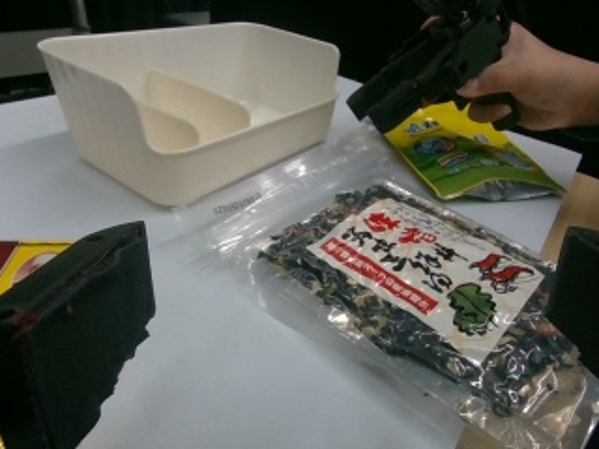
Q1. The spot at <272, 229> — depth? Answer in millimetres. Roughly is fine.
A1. It's 299 mm away.

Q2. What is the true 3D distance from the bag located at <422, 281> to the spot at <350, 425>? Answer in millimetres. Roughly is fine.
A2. Somewhere around 89 mm.

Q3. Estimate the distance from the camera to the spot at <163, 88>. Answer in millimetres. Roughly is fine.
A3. 372 mm.

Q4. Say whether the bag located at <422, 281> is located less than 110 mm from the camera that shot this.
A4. no

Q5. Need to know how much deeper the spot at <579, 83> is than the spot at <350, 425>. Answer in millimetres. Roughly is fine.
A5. Depth difference is 131 mm.

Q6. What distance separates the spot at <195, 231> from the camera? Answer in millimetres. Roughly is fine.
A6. Around 287 mm.

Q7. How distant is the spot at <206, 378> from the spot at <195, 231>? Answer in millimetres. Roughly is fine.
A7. My estimate is 118 mm.

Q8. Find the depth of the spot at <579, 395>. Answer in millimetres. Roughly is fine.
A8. That's 187 mm.

